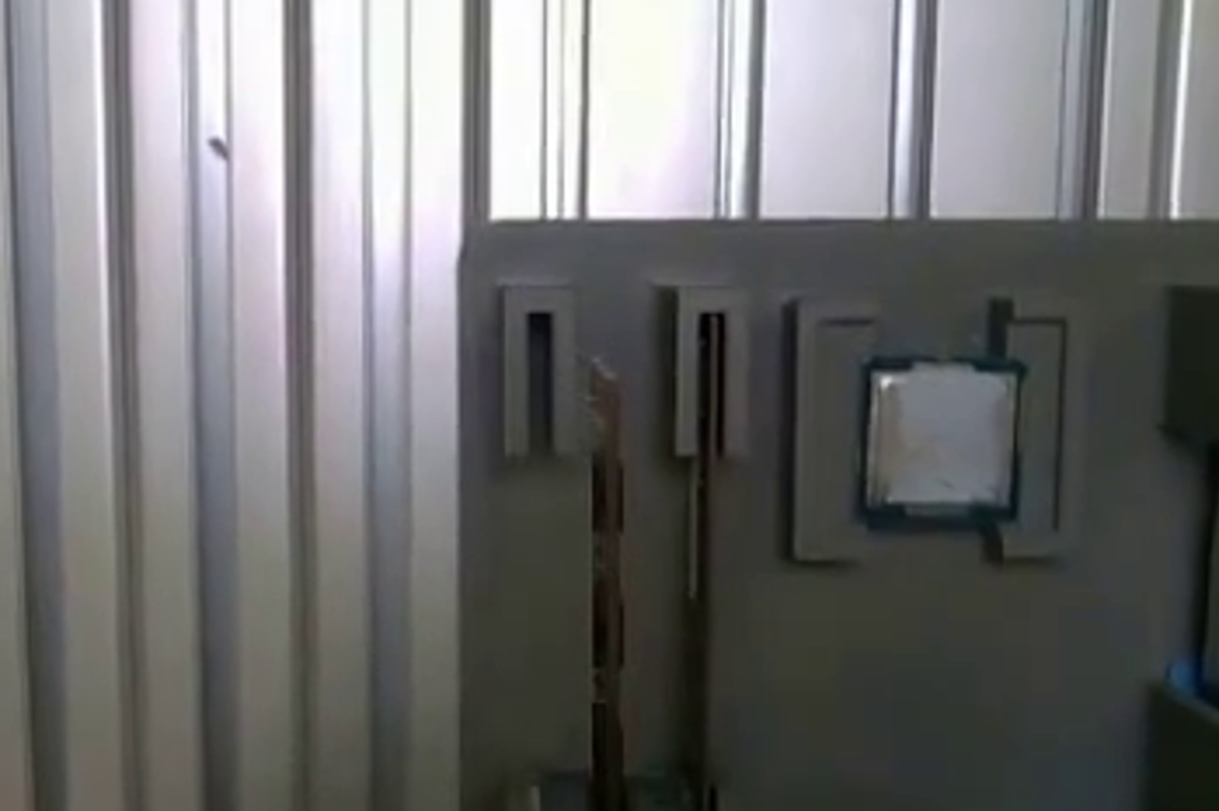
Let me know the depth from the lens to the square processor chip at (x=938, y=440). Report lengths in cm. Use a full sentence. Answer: The camera sees the square processor chip at (x=938, y=440) at a depth of 29.7 cm.
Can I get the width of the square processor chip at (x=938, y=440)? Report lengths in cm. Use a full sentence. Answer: Width-wise, the square processor chip at (x=938, y=440) comes in at 3.5 cm.
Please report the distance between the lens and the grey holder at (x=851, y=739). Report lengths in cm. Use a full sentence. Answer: The camera's distance to the grey holder at (x=851, y=739) comes out to 31.6 cm.
